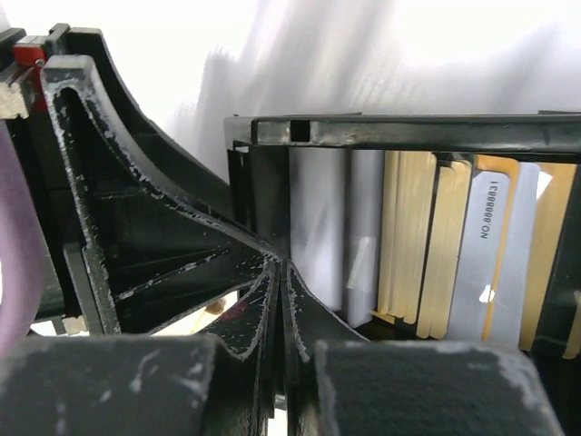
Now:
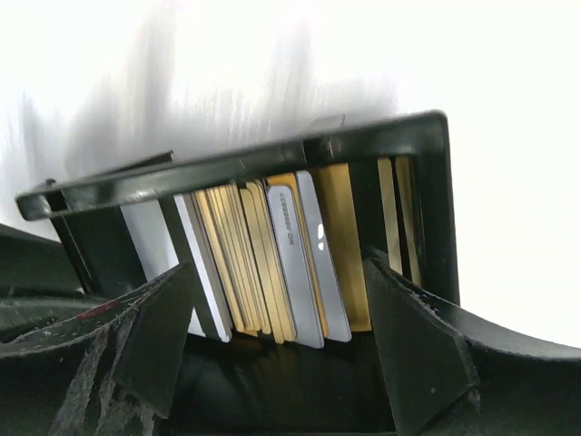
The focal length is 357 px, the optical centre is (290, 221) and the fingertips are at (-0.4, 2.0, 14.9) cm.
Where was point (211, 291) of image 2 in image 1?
[367, 265]
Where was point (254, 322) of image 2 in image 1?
[400, 308]
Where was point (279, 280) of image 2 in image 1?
[449, 271]
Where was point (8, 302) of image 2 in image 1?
[209, 221]
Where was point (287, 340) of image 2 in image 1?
[432, 336]
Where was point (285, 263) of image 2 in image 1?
[464, 256]
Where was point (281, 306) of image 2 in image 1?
[440, 299]
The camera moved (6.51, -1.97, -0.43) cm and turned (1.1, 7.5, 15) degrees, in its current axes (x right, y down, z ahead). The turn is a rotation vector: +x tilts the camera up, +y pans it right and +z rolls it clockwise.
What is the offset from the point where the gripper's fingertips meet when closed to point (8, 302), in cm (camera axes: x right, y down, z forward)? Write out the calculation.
Same point in image 1: (209, 221)
Lens distortion: small
With the camera's turn undone = (209, 221) rotated by (-1.1, -7.5, -15) degrees = (162, 256)
Parallax in x = 162 - 8 = 154 px
Pixels from centre = 162 - 290 = -128 px
Depth = (focal length · move right - pixels from centre · move ahead) / parallax = (357 · 6.51 - (-128) · (-0.43)) / 154 = (2324.07 - 55.04) / 154 = 2269.03 / 154 = 14.7 cm
Right of the camera ≈ -11.8 cm
Down from the camera ≈ 3.4 cm
Offset = (right, down, depth) - fingertips = (-11.8, 3.4, 14.7) - (-0.4, 2.0, 14.9) = (-11.4, 1.4, -0.2) cm
Is that point where the fingertips would close? no
